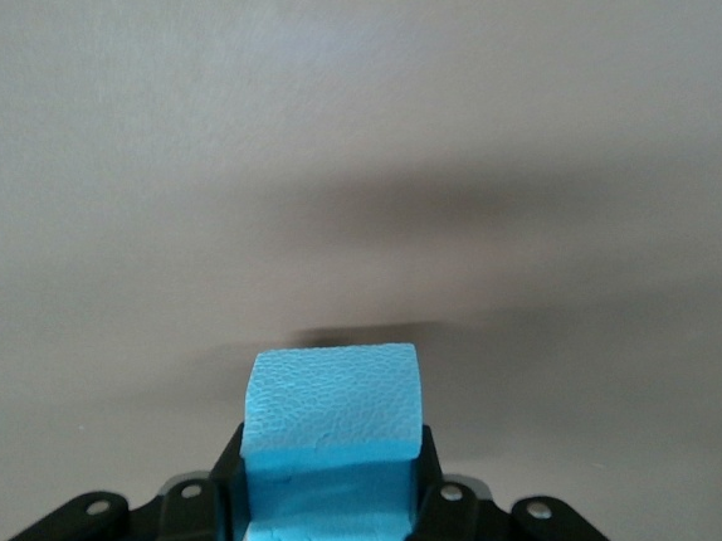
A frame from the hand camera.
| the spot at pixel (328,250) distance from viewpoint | 21 cm |
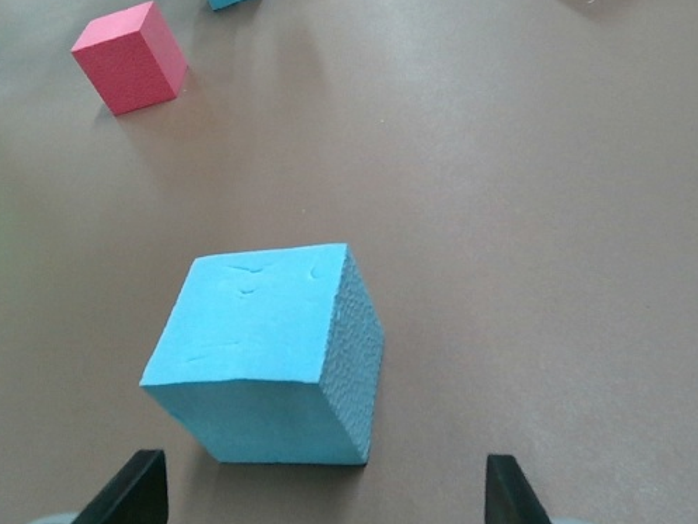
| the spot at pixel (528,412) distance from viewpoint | 20 cm |
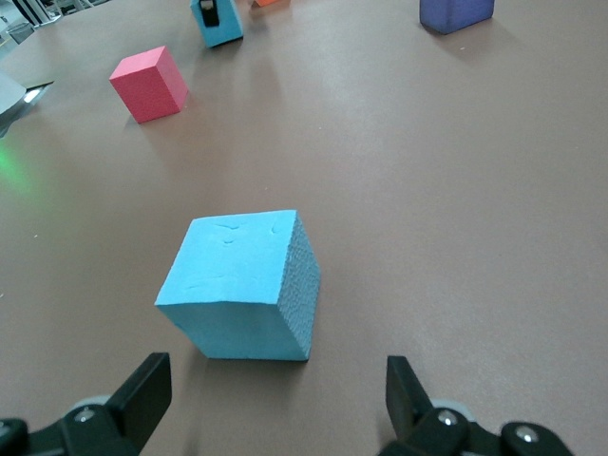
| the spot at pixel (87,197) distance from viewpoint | 37 cm |
